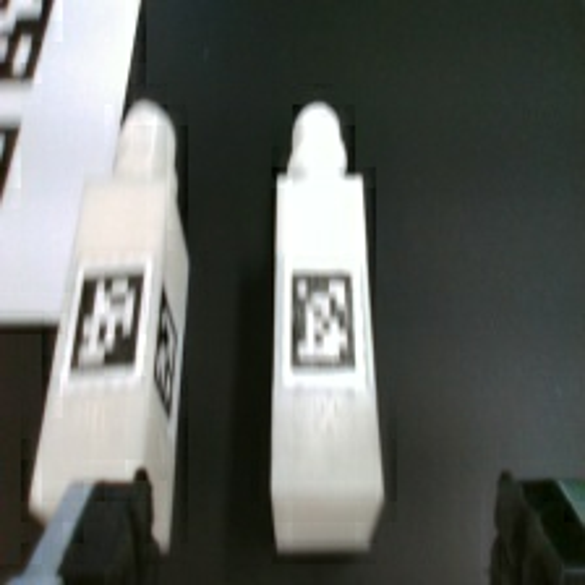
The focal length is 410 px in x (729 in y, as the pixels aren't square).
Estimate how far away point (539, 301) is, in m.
0.17
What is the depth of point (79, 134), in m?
0.19
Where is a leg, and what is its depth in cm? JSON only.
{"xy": [322, 327], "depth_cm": 12.4}
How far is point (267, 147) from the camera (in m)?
0.19
